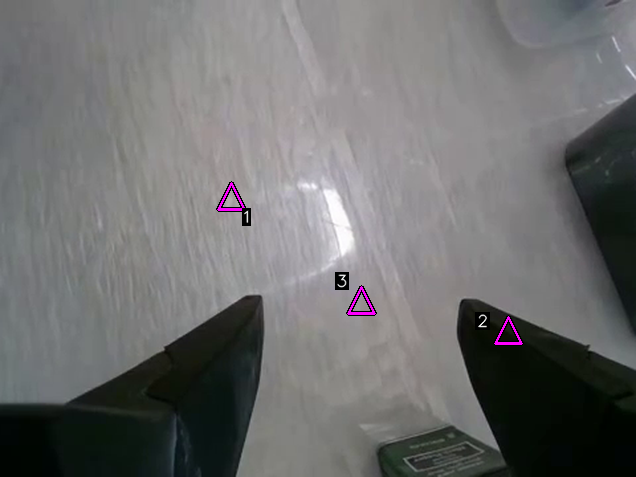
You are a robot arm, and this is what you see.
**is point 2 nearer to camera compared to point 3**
yep

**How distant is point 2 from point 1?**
24.1 cm

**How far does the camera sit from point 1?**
29.8 cm

